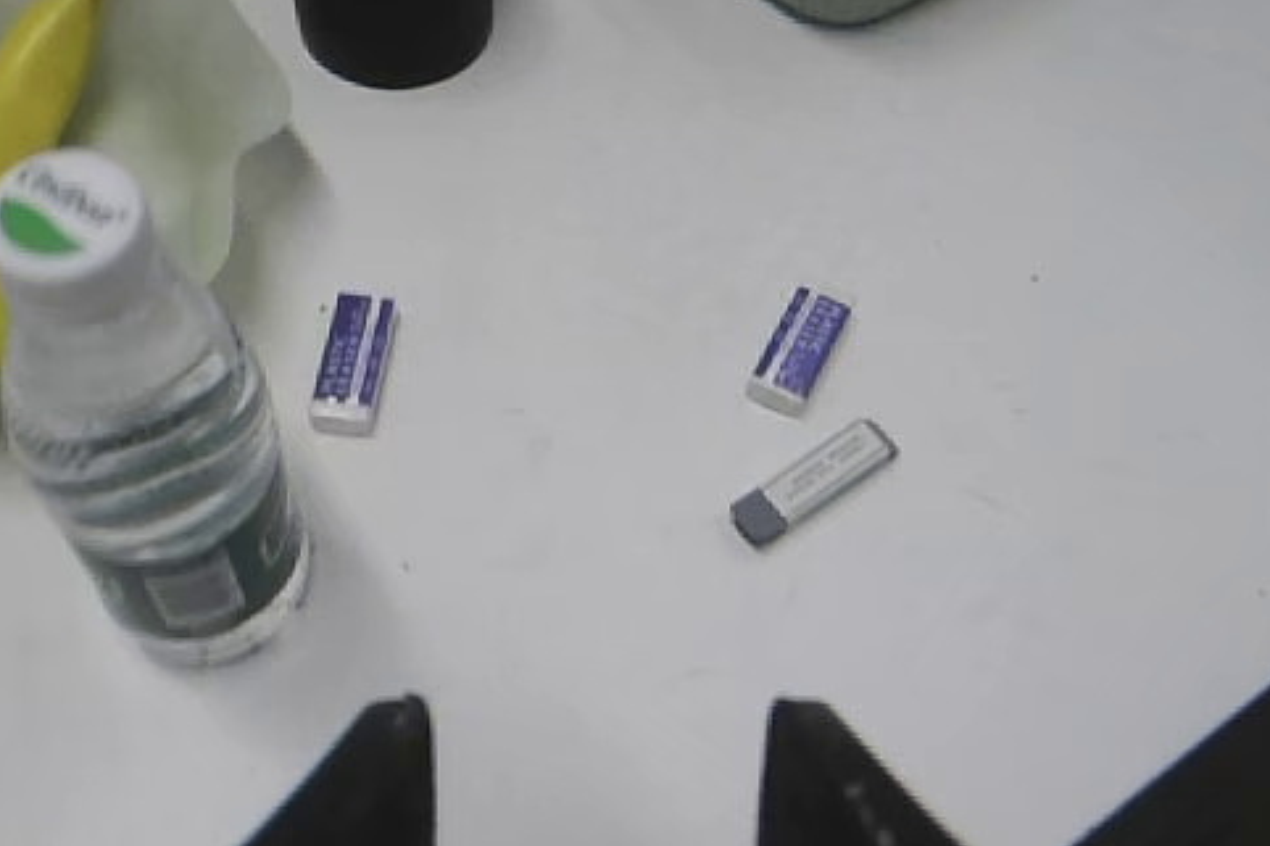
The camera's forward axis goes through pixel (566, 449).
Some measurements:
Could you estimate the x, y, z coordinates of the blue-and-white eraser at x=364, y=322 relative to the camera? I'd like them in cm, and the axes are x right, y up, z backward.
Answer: (-6.9, 4.0, -43.7)
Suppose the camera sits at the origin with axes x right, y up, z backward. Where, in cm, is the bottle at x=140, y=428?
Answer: (-9.4, 0.3, -28.6)
